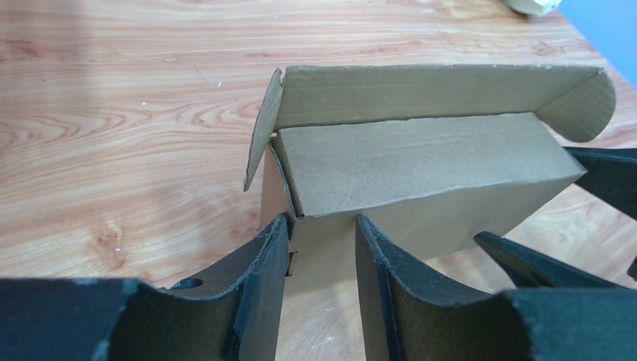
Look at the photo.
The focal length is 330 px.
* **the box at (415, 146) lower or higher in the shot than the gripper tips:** Higher
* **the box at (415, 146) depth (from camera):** 16.8 centimetres
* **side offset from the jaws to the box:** Right: 4.8 centimetres
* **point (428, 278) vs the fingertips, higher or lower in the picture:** Lower
